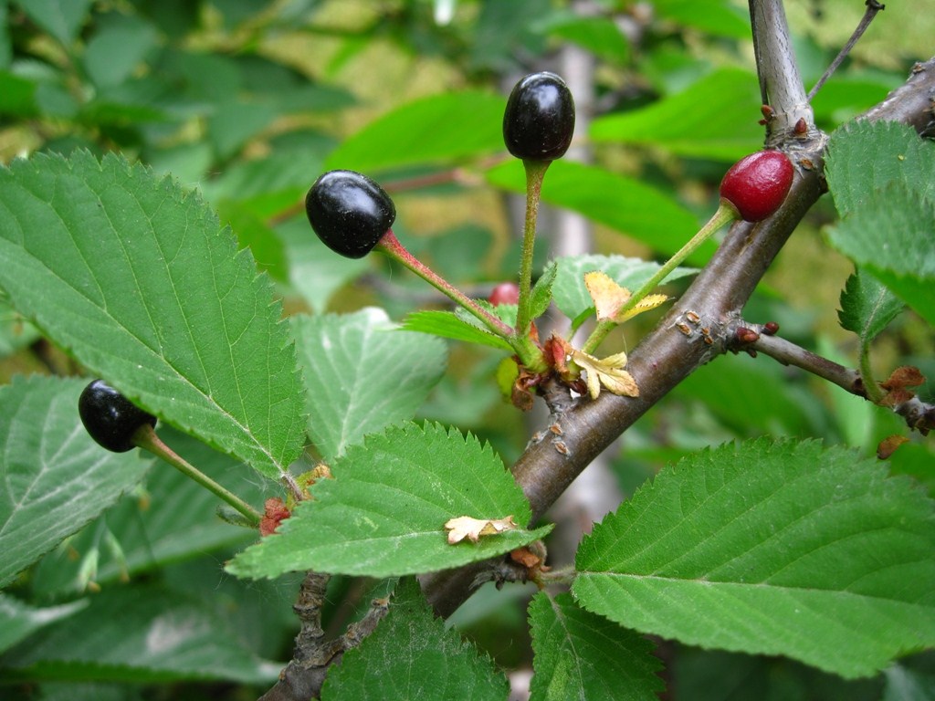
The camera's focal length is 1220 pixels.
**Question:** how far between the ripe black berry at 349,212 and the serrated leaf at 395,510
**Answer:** 3.6 cm

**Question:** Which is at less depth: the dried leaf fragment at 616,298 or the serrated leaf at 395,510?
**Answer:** The serrated leaf

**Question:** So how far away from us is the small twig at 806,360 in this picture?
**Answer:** 14.9 cm

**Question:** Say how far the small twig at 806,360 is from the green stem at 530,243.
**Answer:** 3.7 cm

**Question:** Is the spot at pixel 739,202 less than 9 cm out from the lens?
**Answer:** Nope

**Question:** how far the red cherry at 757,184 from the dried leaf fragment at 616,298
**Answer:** 2.4 cm

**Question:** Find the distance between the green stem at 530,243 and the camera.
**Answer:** 14.6 cm

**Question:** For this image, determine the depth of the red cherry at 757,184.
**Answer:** 14.5 cm

